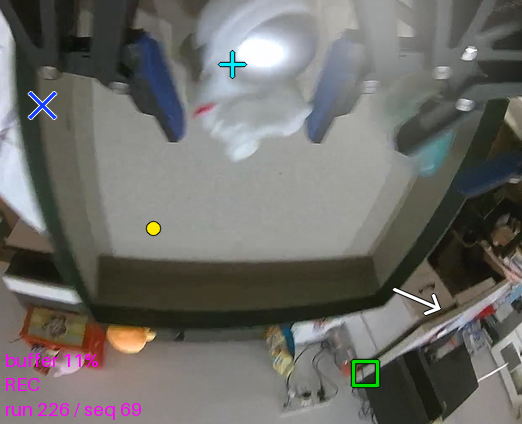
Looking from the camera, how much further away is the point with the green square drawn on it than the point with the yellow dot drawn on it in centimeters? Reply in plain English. The point with the green square drawn on it is more remote from the camera than the point with the yellow dot drawn on it by 73.0 cm.
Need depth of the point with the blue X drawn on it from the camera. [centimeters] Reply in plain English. Measured from the camera, the point with the blue X drawn on it is 7.1 cm away.
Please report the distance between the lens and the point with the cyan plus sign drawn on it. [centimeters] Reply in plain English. In this image, the depth of the point with the cyan plus sign drawn on it is roughly 8.5 cm.
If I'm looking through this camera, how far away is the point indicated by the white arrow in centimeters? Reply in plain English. Judging by eye, the point indicated by the white arrow is 76.8 cm from the camera.
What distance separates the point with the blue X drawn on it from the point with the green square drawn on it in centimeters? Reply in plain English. The straight-line distance between the point with the blue X drawn on it and the point with the green square drawn on it is 125.8 cm.
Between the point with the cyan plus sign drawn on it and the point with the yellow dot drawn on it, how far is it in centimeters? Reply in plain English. A string stretched from the point with the yellow dot drawn on it to the point with the cyan plus sign drawn on it would measure 13.3 cm.
